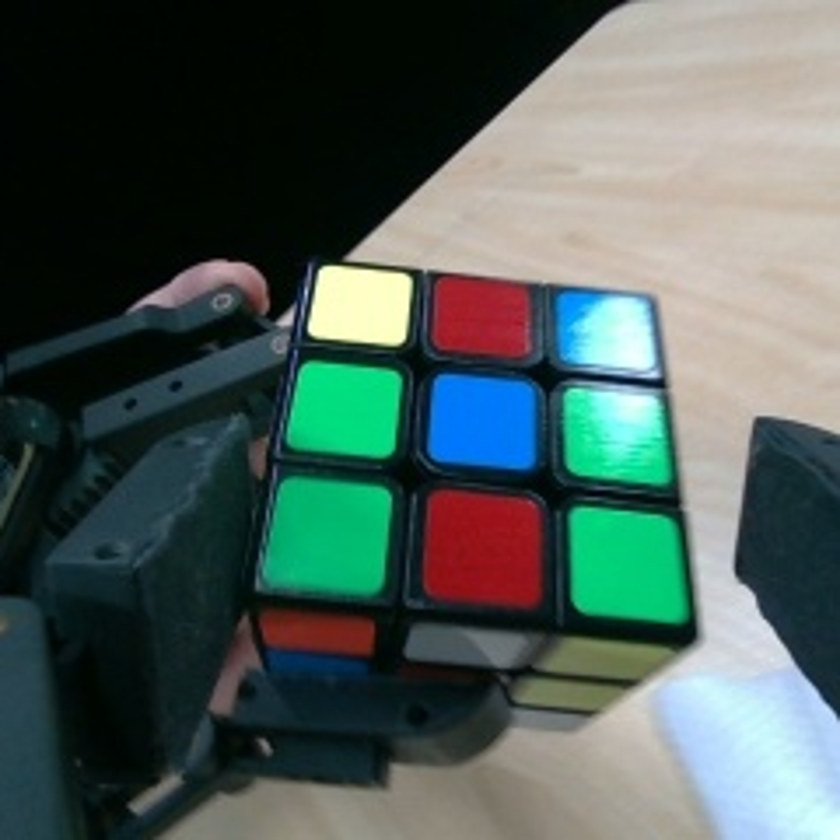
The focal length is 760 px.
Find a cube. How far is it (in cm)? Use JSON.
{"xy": [484, 421], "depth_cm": 10.8}
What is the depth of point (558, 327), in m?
0.119
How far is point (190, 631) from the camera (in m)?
0.074
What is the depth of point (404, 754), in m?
0.115
